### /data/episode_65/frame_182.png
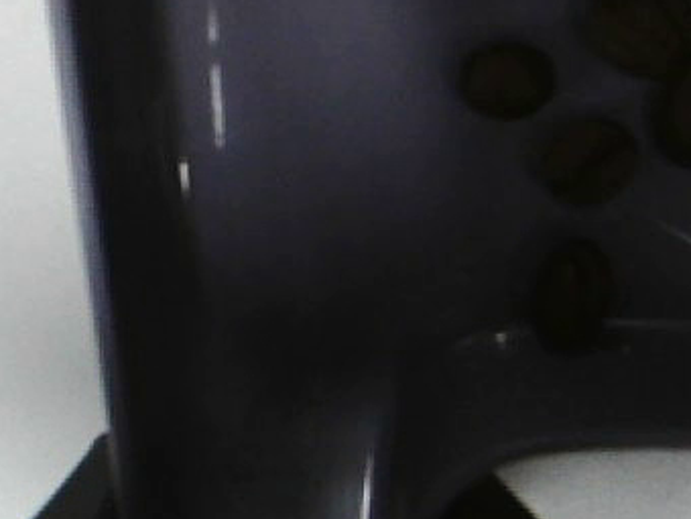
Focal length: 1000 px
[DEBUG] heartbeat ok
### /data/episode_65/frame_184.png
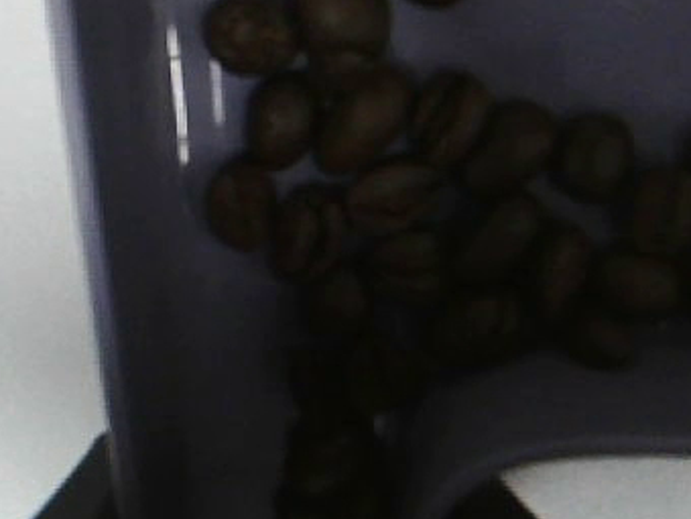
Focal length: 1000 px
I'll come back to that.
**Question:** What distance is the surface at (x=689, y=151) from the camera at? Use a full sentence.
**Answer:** Along the camera's viewing axis, the surface at (x=689, y=151) is 117 mm out.

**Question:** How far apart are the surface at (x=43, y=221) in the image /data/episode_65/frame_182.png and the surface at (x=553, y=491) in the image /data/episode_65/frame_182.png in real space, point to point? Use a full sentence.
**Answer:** As the crow flies, the surface at (x=43, y=221) in the image /data/episode_65/frame_182.png to the surface at (x=553, y=491) in the image /data/episode_65/frame_182.png is 79 mm.

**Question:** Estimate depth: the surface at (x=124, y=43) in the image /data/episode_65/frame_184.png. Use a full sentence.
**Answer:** The distance from the camera to the surface at (x=124, y=43) in the image /data/episode_65/frame_184.png is 113 mm.

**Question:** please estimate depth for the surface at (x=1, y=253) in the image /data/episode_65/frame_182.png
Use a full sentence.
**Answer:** The image puts the surface at (x=1, y=253) in the image /data/episode_65/frame_182.png at a depth of 140 mm.

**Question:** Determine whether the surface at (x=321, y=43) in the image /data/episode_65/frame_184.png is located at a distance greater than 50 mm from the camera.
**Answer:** Yes

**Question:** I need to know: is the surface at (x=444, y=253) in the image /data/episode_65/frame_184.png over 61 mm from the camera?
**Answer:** Yes

